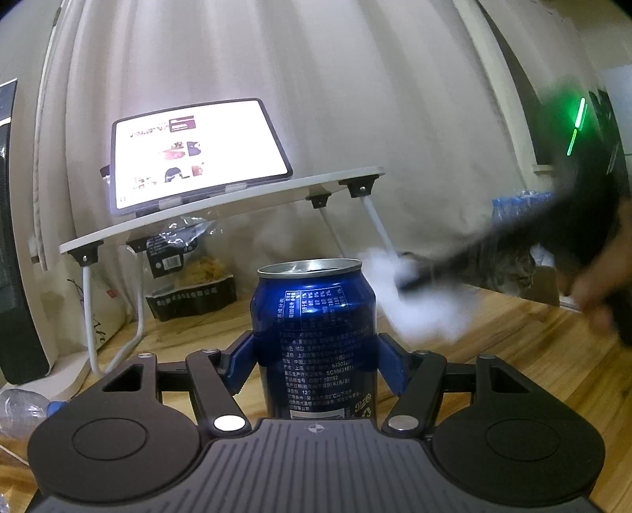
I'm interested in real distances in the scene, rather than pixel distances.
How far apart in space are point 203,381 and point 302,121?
73.5cm

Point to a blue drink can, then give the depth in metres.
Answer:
(314, 339), 0.112 metres

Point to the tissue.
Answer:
[419, 304]

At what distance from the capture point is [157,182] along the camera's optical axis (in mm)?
326

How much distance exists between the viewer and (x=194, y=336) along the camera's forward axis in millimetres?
502

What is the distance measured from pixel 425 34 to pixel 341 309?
1.08m

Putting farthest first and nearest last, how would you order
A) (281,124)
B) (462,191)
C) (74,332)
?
(462,191) → (281,124) → (74,332)

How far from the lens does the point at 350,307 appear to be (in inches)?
4.55

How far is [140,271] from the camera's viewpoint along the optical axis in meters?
0.54

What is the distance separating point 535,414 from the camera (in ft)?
0.17

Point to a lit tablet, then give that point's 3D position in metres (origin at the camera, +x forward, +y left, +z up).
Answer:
[198, 154], at (0.357, 0.158, 0.150)

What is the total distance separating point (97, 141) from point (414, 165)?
878 mm

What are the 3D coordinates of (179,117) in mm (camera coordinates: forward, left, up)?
(369, 203, 223)

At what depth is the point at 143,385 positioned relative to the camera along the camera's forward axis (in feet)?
0.23

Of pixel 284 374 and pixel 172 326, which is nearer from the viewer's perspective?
pixel 284 374

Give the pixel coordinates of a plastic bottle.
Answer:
(20, 410)

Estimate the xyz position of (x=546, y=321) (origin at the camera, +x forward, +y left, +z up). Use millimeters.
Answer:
(265, -269, -65)

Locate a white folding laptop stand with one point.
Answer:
(221,213)

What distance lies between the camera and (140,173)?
0.32 meters

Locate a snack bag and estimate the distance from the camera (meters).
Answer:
(190, 284), 0.645 meters

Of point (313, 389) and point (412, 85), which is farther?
point (412, 85)

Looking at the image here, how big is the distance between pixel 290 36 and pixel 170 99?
37.5cm

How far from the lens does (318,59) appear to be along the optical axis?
67.8 cm
